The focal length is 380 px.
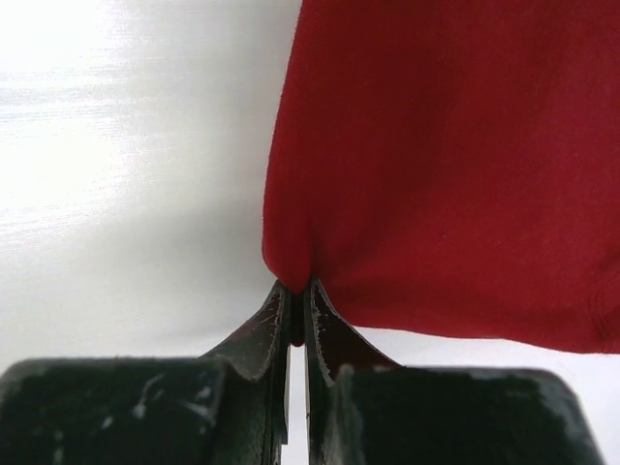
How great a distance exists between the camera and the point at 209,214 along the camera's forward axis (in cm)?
12.9

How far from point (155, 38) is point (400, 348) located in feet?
0.539

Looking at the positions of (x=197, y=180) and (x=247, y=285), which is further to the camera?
(x=247, y=285)

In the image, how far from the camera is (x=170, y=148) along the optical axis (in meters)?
0.116

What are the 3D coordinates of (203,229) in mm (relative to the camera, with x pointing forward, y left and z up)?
(130, 36, 2)

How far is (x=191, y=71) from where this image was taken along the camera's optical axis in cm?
10.8

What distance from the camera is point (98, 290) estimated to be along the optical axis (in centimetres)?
12.9

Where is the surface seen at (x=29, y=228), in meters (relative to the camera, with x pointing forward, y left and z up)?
(0.114, 0.085, 0.002)

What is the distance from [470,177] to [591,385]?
21.8 centimetres

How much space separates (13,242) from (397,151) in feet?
0.420

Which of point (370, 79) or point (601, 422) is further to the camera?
point (601, 422)

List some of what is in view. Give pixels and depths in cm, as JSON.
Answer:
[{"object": "red cloth", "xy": [455, 165], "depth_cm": 14.3}]

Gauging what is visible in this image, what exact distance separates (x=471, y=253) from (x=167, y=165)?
0.127 metres

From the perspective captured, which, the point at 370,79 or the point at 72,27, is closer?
the point at 72,27

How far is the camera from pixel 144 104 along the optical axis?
0.355ft

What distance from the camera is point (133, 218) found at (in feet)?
0.400

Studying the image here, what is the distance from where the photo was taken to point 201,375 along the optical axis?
33 mm

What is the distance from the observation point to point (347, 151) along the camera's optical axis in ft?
0.428
